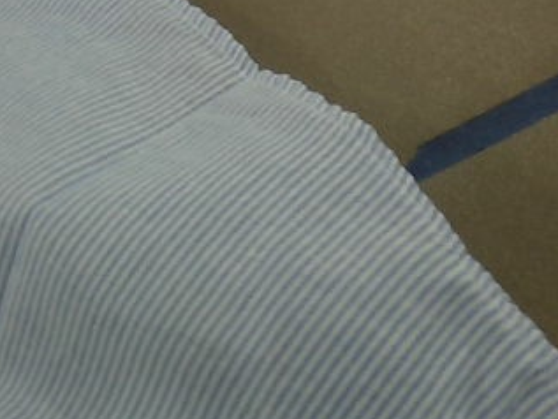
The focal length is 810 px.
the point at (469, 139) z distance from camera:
9 inches
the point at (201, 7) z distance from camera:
10 inches
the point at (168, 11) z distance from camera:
10 inches
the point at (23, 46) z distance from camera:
10 inches
